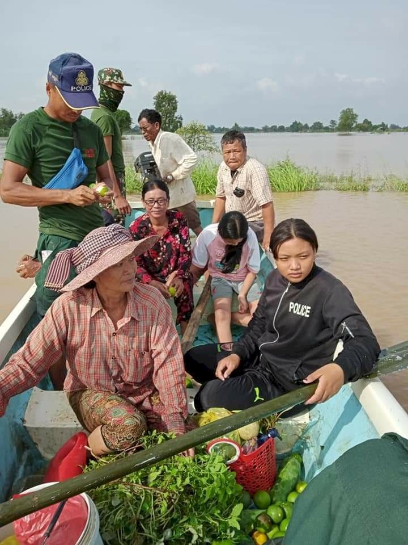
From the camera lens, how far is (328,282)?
2359 mm

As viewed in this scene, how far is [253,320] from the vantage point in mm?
2840

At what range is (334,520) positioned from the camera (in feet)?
3.50

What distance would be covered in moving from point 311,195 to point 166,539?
43.7 feet

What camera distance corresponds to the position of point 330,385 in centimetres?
194

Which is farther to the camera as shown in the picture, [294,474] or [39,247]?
[39,247]

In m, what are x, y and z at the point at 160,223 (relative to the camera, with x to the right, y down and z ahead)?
(-0.36, -0.40, 3.77)

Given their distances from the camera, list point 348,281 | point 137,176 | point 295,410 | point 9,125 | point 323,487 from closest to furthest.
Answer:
point 323,487, point 295,410, point 348,281, point 137,176, point 9,125

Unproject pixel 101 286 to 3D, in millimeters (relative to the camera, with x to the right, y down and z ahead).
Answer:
(-458, 62, 2064)

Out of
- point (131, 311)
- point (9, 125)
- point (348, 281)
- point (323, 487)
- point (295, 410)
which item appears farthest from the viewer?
point (9, 125)

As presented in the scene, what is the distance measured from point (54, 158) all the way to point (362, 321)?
1929mm

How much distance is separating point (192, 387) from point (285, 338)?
959mm

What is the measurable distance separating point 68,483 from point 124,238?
1.05 meters

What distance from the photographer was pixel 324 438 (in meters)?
2.36

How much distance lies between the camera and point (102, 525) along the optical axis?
170 cm

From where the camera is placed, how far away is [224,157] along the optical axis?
15.0ft

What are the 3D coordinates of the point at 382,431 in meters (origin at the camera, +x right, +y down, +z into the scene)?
(0.72, 0.64, 1.87)

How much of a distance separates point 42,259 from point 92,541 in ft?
5.68

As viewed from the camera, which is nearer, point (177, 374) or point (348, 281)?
point (177, 374)

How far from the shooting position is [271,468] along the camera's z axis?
2.25 meters

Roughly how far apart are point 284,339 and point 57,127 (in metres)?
1.78

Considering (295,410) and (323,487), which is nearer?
(323,487)

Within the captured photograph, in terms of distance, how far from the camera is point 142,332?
2.16m
